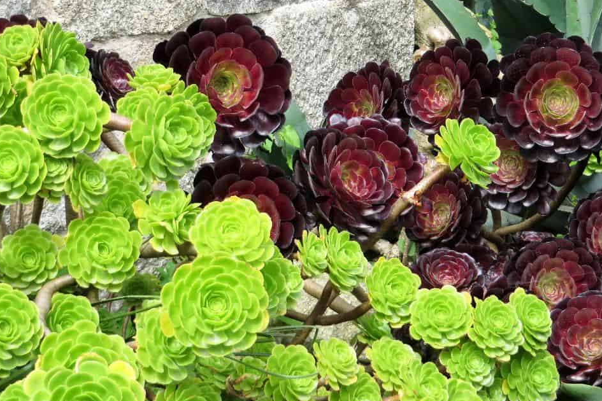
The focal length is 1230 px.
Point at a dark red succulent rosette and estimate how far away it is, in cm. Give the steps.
Position in the image: (232, 72)
Opposite edges: (188, 28), (283, 123)
Size in pixels = √((283 - 188)² + (123 - 28)²) = 134 px
Actual size ≈ 18.9 cm
Distance from the camera = focal length · actual size / size in pixels = 1230 · 18.9 / 134 = 173.5 cm
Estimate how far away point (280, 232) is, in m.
1.72
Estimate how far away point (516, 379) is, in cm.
174.3
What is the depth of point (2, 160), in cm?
142.0
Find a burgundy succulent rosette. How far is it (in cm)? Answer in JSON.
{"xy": [598, 336], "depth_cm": 182.1}
